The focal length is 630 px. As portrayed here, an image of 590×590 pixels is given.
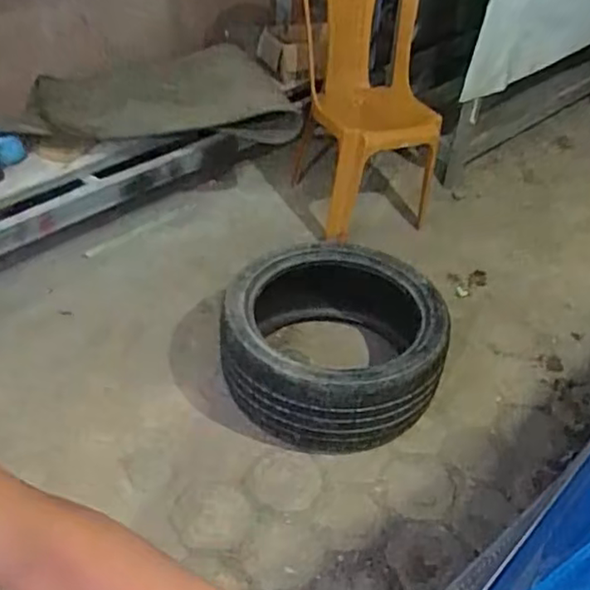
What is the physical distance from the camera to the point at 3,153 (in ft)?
6.520

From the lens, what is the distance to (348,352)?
200.8 centimetres

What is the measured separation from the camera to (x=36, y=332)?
2095 mm

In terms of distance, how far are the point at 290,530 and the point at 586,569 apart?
110.0 cm

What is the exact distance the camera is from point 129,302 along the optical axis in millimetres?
2161

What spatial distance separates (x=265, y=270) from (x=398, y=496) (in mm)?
720

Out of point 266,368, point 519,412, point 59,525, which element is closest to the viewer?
point 59,525

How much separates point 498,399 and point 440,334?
0.366 metres

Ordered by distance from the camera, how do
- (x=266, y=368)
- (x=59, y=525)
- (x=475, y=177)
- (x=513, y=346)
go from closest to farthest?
(x=59, y=525)
(x=266, y=368)
(x=513, y=346)
(x=475, y=177)

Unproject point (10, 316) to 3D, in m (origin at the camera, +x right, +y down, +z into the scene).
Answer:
(-0.918, 0.096, 2.105)

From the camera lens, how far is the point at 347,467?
157.6cm

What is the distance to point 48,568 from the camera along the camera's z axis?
362 millimetres

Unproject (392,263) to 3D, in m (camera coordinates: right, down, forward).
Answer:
(0.286, -0.071, 1.829)

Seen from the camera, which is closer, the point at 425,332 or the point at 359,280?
the point at 425,332

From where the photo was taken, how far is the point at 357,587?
4.319ft

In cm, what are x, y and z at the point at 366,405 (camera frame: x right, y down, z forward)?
(17.6, 27.9, 148.7)

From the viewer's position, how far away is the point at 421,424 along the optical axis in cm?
171.7

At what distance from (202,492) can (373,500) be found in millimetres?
426

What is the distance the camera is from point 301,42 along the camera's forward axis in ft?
8.279

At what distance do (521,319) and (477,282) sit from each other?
202 millimetres

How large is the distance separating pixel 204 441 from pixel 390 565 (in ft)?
1.864

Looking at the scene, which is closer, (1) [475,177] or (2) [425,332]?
(2) [425,332]
